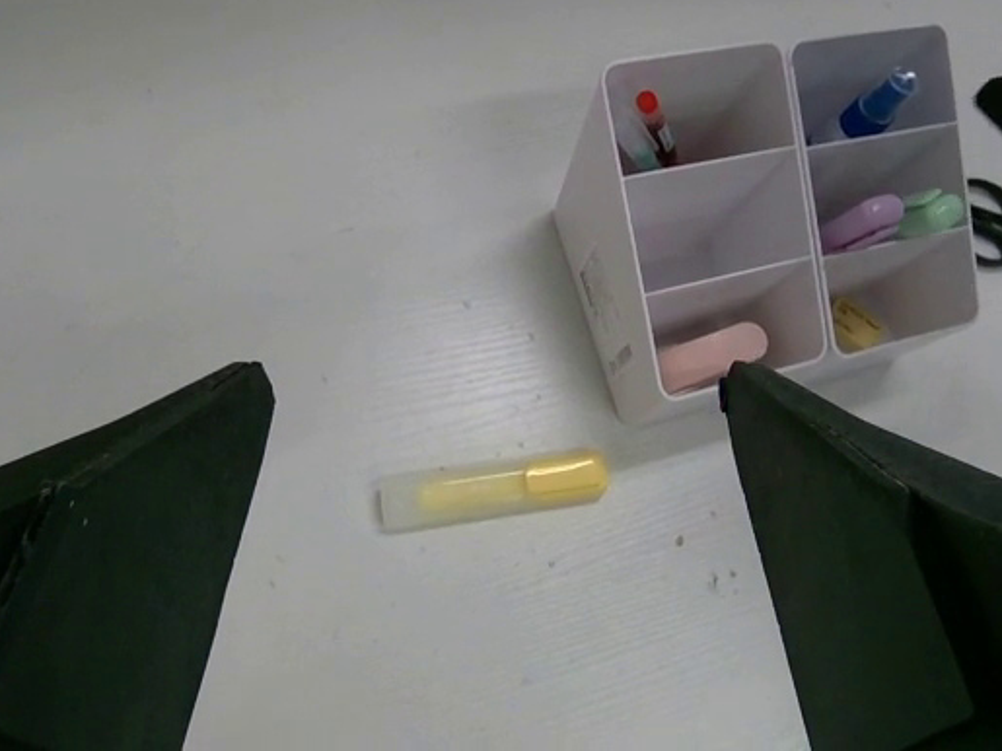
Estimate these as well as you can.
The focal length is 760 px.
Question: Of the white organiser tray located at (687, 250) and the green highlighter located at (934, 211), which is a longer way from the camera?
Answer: the white organiser tray

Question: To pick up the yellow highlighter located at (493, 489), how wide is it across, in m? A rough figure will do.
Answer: 0.03 m

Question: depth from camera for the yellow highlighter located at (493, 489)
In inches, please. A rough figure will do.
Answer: 15 in

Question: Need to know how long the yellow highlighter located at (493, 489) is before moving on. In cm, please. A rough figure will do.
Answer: 12 cm

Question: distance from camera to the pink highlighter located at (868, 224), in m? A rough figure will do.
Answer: 0.36 m

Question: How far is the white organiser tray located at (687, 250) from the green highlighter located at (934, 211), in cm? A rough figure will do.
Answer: 14 cm

